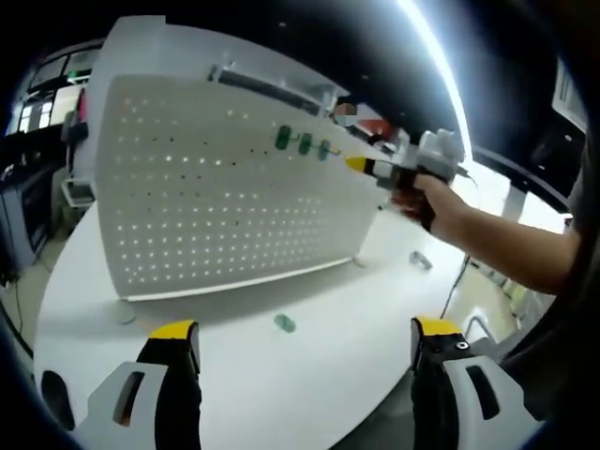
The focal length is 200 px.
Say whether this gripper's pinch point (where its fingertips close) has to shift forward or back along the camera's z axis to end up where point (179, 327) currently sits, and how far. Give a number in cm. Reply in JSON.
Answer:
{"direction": "back", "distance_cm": 4.1}

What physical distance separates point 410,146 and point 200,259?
5.627 meters

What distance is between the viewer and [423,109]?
276.9cm

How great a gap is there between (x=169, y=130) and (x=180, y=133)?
18 mm

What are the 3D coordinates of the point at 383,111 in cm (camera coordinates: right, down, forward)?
(173.9, -252.9, 347.1)

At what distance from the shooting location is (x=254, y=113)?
0.264 m

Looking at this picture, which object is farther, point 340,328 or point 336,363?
point 340,328

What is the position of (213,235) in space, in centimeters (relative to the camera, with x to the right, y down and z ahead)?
(-15.5, 1.1, 32.0)

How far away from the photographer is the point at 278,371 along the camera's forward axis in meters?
0.252

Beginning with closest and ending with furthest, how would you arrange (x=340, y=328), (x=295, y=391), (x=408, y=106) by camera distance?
(x=295, y=391) → (x=340, y=328) → (x=408, y=106)

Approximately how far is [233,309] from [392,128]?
16.798 feet

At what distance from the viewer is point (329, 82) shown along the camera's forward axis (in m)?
2.852

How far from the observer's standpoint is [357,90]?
298.2 cm

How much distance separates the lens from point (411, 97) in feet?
8.466

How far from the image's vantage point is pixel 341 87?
301.1 centimetres

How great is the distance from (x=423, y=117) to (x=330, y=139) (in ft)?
13.711

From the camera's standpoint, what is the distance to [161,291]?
0.959ft

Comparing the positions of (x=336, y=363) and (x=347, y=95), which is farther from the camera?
(x=347, y=95)

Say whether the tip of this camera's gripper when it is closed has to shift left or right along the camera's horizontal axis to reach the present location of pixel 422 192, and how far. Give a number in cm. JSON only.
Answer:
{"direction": "right", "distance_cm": 17.4}

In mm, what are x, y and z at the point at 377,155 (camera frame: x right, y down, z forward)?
(212, -211, 512)

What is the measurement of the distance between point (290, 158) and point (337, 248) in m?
0.331

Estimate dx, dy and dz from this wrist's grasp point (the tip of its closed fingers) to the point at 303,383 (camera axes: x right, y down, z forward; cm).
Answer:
(0.3, 18.8, 11.6)

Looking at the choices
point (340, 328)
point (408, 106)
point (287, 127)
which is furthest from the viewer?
point (408, 106)

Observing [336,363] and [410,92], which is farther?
[410,92]

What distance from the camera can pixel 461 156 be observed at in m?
0.194

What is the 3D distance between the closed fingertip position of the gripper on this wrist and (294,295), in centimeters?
33.2

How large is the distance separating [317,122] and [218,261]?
32.3 centimetres
